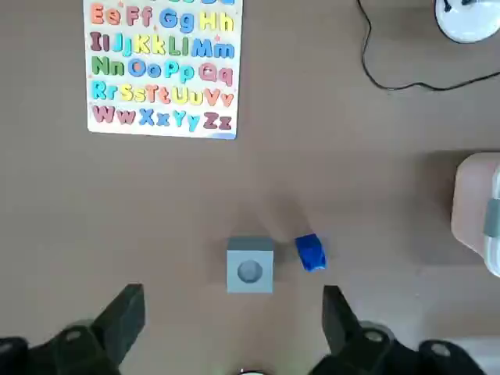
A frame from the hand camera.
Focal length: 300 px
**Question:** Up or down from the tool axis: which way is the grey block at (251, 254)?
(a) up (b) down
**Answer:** b

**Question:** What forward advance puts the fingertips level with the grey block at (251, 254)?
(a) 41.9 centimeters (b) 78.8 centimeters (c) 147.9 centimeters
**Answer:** a

